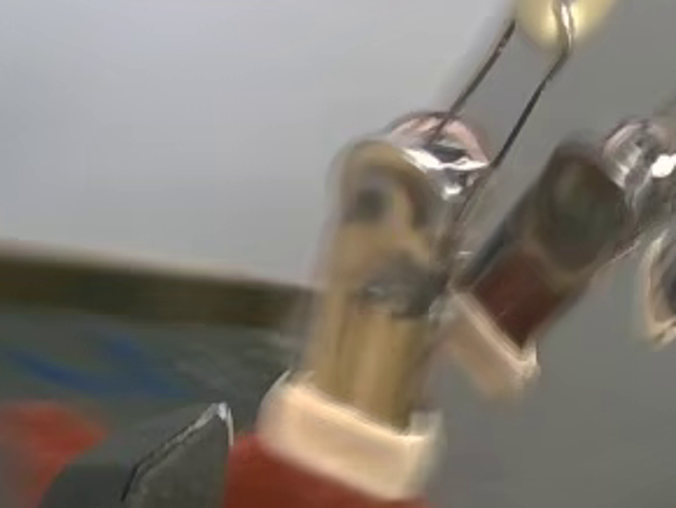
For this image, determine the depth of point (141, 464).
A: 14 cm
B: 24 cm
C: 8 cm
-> C
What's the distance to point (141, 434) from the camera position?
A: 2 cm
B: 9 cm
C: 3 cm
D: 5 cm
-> B
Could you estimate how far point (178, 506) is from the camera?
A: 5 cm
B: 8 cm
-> B
